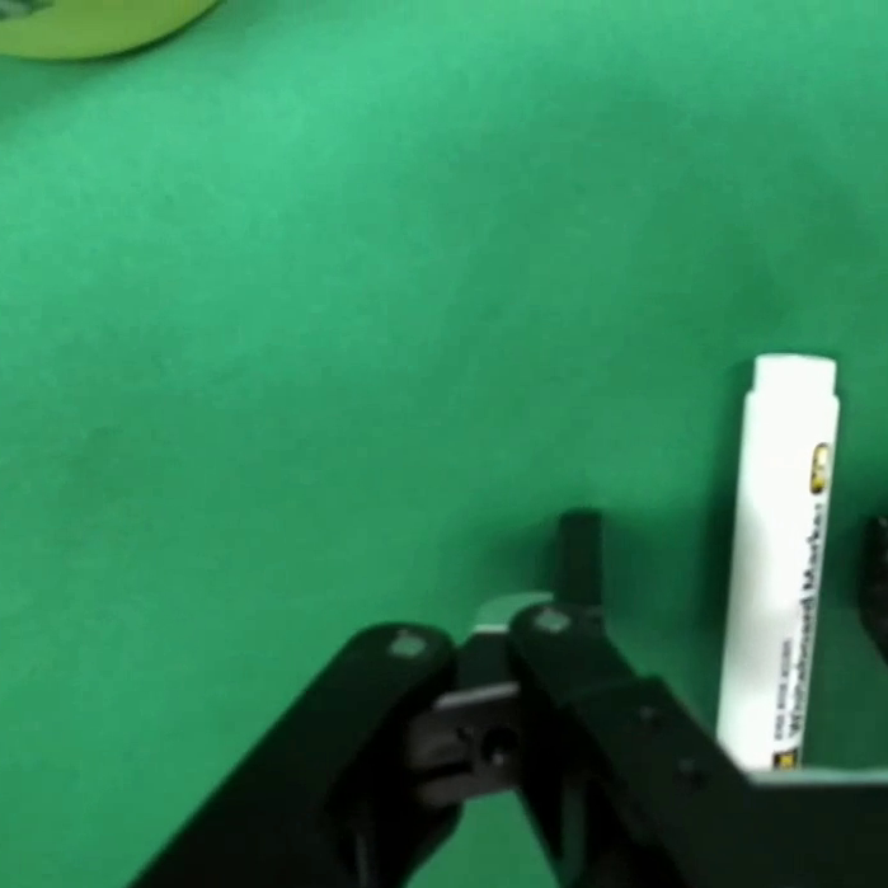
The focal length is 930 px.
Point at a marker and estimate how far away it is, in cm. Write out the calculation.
Position in the image: (780, 560)
Endpoints: (731, 559), (822, 567)
Size in pixels = √((822 - 731)² + (567 - 559)²) = 91 px
Physical size ≈ 1.5 cm
Depth = focal length × physical size / size in pixels = 930 × 1.5 / 91 = 15.3 cm
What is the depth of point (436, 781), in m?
0.116
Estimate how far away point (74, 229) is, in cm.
15.0
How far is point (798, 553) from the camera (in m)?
0.152
